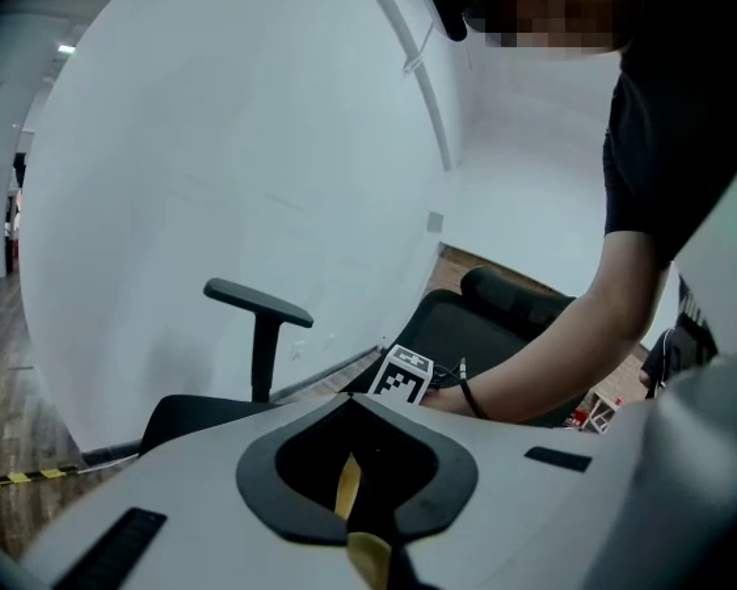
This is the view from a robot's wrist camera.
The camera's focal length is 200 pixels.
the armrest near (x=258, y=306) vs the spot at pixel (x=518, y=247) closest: the armrest near (x=258, y=306)
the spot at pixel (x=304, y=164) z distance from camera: 60.0 cm
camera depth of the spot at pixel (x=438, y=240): 202.8 cm
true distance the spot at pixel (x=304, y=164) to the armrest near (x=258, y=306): 53.8 cm
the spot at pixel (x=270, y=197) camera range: 55.4 cm
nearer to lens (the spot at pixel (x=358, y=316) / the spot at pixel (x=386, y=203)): the spot at pixel (x=386, y=203)
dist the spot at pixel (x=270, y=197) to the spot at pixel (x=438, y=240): 183.0 cm
